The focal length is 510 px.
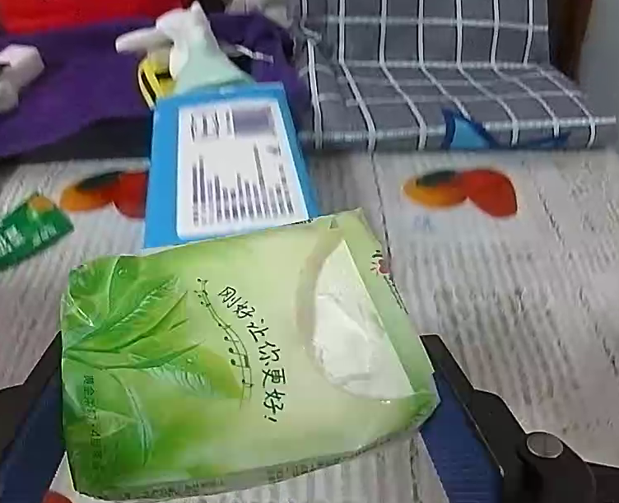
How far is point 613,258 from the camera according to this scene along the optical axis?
0.302 m

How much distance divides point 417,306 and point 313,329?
0.187m

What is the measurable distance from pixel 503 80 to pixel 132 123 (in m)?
0.328

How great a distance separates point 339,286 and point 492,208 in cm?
25.8

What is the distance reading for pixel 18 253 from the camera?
0.294 meters

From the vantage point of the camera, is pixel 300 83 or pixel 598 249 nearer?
pixel 598 249

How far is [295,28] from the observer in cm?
41.9

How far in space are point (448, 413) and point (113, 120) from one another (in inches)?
12.45

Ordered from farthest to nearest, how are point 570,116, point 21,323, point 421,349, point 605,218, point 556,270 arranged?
1. point 570,116
2. point 605,218
3. point 556,270
4. point 21,323
5. point 421,349

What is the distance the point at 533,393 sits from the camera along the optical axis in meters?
0.239

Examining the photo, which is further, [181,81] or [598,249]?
[181,81]

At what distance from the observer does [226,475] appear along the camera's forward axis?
8.6cm

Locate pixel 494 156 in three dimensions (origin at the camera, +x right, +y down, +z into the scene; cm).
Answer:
(14.6, -7.2, 37.3)

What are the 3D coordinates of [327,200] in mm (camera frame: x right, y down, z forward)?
(12, -34, 335)

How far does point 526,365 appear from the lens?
0.821ft

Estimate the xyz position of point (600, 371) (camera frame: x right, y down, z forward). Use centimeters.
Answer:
(16.4, 7.0, 24.5)

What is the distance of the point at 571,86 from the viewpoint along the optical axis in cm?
40.6

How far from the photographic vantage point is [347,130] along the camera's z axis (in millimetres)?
356

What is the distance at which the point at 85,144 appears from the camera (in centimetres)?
34.8

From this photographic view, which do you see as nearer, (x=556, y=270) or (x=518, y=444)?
(x=518, y=444)

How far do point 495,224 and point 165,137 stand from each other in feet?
0.720

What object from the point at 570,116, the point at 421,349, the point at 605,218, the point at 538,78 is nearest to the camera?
the point at 421,349

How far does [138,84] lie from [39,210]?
17.6cm
